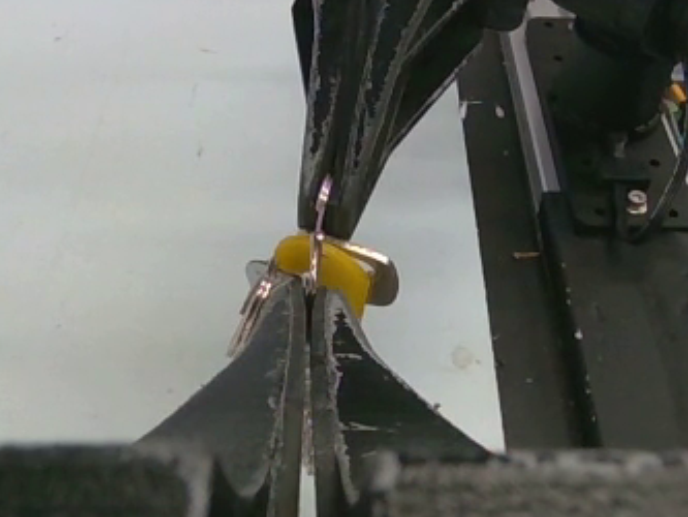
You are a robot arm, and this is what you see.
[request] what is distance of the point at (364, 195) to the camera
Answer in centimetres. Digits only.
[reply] 18.1
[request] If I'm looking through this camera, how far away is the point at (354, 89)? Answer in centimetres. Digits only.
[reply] 16.8
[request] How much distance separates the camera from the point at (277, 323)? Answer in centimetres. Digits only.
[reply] 12.4
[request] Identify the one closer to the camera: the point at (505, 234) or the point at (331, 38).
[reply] point at (331, 38)
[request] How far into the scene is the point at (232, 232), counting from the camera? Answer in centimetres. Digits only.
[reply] 45.2
